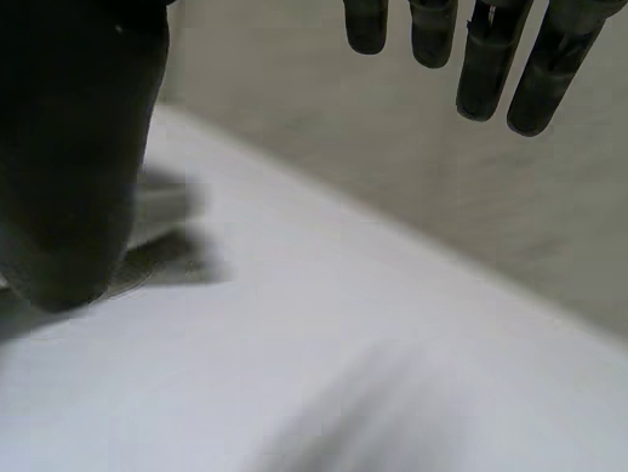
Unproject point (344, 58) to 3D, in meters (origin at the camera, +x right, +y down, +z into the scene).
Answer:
(0.048, -0.275, 0.741)

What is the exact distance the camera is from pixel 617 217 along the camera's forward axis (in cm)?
58.3

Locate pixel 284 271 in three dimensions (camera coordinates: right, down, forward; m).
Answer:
(-0.032, 0.039, 0.530)

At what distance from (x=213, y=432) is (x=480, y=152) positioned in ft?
1.69

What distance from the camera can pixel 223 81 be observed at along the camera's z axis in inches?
34.59

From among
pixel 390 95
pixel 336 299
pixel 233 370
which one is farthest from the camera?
pixel 390 95

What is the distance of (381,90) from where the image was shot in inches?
28.34

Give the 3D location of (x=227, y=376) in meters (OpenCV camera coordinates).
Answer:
(-0.065, 0.106, 0.364)

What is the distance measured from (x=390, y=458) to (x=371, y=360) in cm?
10.4

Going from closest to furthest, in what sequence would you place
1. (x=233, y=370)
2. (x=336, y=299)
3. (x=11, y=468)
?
(x=11, y=468) < (x=233, y=370) < (x=336, y=299)

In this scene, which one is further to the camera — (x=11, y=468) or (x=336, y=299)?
(x=336, y=299)

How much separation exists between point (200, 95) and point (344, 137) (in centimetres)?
32.2

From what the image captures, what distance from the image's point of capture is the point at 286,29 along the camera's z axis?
2.582 ft

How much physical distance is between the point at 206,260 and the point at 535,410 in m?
0.35

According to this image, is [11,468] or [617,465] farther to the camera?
[617,465]

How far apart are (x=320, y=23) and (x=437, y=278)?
0.44m

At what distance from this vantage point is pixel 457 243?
0.70 m

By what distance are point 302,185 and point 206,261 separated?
0.34m

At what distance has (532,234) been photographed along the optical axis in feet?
2.11

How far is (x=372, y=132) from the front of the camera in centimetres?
74.2

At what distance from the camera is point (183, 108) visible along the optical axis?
0.95 metres

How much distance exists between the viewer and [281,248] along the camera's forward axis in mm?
582

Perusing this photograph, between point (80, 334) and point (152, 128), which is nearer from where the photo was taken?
point (80, 334)
